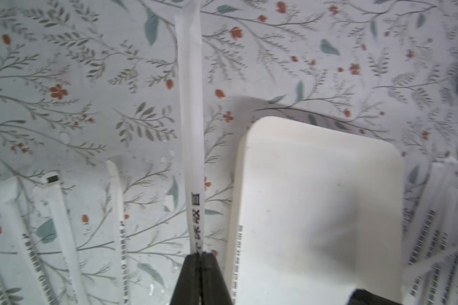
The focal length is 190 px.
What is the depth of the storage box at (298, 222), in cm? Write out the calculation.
Real size ≈ 18.8 cm
Opposite edges: (230, 221), (402, 225)
Size in the image = sqrt((402 - 230)^2 + (225 - 221)^2) = 172 px
Distance = focal length * real size / size in the image = 190 * 18.8 / 172 = 20.8 cm
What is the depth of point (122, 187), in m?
0.187
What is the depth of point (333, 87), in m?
0.251
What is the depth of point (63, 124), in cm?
18.0
